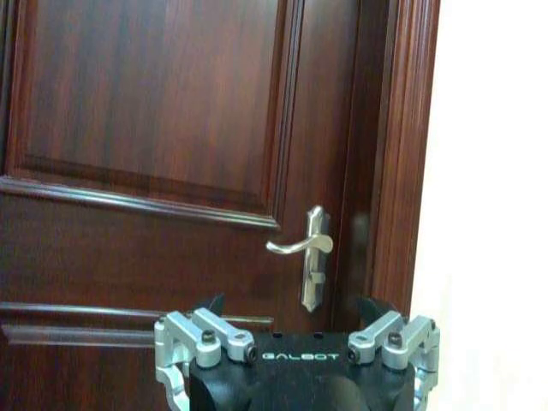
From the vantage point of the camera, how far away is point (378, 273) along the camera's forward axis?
0.440 metres

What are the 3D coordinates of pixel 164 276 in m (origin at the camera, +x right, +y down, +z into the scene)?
(-0.192, 0.087, 0.475)

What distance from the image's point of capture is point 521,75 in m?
0.513

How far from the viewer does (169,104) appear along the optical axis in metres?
0.467

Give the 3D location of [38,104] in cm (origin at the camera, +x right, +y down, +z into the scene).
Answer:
(-36.7, -12.0, 42.3)

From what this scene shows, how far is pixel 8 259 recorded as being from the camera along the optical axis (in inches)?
16.64

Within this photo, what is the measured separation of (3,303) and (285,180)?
1.538ft

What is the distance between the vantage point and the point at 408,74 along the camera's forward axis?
1.450 feet

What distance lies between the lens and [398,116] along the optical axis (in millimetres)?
443

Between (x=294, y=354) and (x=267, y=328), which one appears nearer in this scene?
(x=294, y=354)

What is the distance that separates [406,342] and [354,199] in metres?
0.395

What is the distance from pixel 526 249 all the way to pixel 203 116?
2.071 ft

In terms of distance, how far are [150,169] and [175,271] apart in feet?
0.448

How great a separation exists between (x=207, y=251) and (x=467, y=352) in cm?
48.9

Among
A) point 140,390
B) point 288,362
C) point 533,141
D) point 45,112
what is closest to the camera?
point 288,362

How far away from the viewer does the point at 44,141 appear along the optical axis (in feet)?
1.402

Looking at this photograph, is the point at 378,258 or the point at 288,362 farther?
the point at 378,258

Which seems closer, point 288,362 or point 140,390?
point 288,362

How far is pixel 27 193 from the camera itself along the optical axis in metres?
0.424

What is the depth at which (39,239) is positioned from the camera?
43.1 centimetres

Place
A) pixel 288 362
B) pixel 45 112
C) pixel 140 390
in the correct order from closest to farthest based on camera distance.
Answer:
pixel 288 362
pixel 45 112
pixel 140 390

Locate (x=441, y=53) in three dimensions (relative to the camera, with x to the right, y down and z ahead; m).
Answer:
(0.283, -0.200, 0.474)

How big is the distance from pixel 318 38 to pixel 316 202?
234mm
